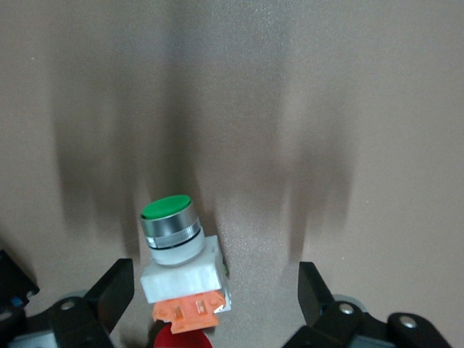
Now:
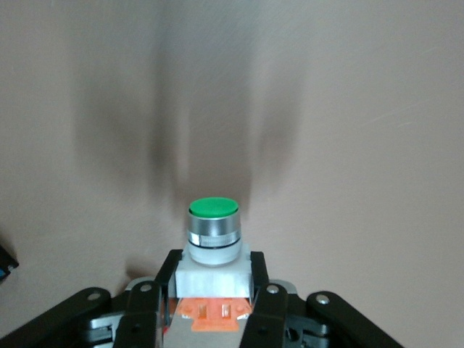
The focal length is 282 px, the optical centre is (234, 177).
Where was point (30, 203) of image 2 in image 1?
[51, 219]
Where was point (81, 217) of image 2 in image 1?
[110, 238]
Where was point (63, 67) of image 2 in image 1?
[92, 55]
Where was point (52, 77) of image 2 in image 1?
[79, 67]
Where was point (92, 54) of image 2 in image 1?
[127, 38]
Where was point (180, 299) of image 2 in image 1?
moved
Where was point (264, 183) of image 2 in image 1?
[335, 200]
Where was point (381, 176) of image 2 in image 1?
out of view
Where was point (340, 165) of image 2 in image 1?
[432, 179]
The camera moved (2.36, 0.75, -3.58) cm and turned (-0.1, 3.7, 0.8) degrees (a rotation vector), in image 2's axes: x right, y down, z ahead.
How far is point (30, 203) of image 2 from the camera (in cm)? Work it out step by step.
Same point in image 1: (51, 219)
Lens distortion: small
With the camera's turn undone = (51, 219) rotated by (0.1, -3.7, -0.8) degrees = (25, 223)
Parallax in y = 223 - 203 = 20 px
Pixels from centre = 223 - 177 = 46 px
Depth = (focal length * move down - pixels from centre * move ahead) / parallax = (282 * 0.75 - 46 * (-3.58)) / 20 = (211.5 - (-164.68)) / 20 = 376.18 / 20 = 18.8 cm
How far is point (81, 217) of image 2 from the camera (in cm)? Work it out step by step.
Same point in image 1: (110, 238)
Lens distortion: small
With the camera's turn undone = (110, 238) rotated by (0.1, -3.7, -0.8) degrees = (89, 241)
Parallax in y = 241 - 217 = 24 px
Pixels from centre = 241 - 177 = 64 px
Depth = (focal length * move down - pixels from centre * move ahead) / parallax = (282 * 0.75 - 64 * (-3.58)) / 24 = (211.5 - (-229.12)) / 24 = 440.62 / 24 = 18.4 cm
